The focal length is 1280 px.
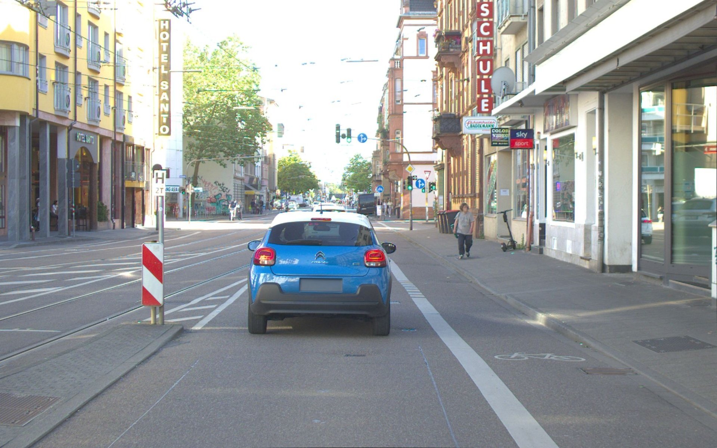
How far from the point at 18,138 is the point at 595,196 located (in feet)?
120

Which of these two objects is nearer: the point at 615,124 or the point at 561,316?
the point at 561,316

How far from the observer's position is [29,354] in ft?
44.3

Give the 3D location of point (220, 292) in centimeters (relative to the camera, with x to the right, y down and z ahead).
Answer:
(-240, 127, 2261)

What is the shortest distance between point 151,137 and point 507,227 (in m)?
36.4

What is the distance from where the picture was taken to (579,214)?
32.7 meters

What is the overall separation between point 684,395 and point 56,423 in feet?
16.5

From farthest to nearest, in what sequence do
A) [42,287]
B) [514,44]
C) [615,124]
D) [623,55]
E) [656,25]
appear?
1. [514,44]
2. [615,124]
3. [42,287]
4. [623,55]
5. [656,25]

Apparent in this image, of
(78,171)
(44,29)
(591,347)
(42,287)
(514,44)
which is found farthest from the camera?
(78,171)

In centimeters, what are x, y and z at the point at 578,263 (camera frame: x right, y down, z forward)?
(499, 98, 2875)

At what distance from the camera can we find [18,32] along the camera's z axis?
159 feet

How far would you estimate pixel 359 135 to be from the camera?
241 ft

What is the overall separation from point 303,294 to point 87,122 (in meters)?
47.4

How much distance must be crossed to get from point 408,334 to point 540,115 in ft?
70.6

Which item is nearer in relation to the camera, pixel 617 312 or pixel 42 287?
pixel 617 312

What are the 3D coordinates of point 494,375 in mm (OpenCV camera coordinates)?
(1245, 1393, 11501)

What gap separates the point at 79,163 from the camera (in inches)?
2296

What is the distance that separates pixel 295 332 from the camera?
51.1ft

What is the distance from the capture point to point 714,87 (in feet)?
75.4

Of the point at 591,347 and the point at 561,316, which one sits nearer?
the point at 591,347

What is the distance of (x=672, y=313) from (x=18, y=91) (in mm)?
36305

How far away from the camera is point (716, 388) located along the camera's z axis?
10.6 m

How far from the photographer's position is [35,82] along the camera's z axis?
49.2 metres
